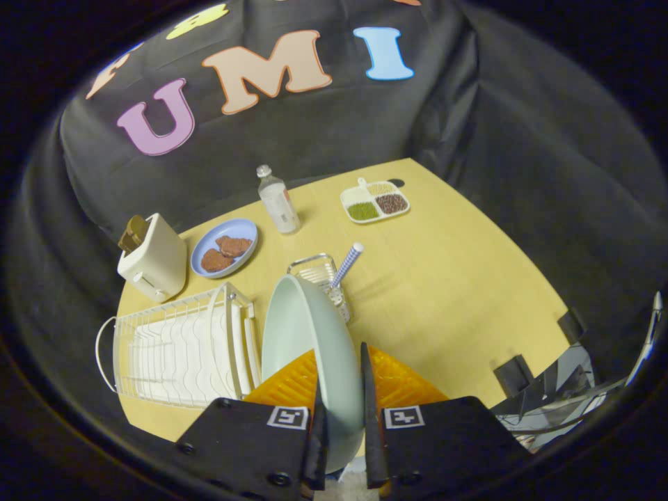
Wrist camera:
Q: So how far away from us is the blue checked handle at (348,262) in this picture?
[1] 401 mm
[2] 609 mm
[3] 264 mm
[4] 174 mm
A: [3] 264 mm
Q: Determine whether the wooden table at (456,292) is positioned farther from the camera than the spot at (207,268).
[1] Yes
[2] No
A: [2] No
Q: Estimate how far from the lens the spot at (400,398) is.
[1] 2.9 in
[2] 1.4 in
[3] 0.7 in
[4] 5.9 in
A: [1] 2.9 in
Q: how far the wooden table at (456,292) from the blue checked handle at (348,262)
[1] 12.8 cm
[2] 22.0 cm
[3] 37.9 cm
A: [2] 22.0 cm
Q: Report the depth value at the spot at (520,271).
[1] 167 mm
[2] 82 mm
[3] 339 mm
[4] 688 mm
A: [3] 339 mm
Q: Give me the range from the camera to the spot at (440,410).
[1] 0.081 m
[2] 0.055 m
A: [2] 0.055 m
